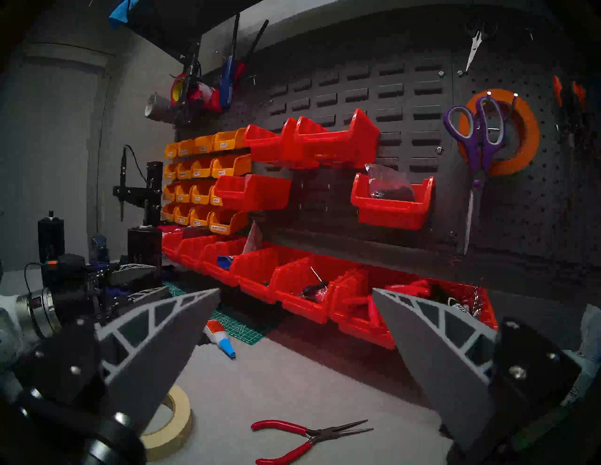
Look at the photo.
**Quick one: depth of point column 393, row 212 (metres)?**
0.296

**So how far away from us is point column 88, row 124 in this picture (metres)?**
1.634

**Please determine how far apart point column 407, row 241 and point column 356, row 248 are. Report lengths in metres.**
0.111

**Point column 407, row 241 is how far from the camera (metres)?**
0.434

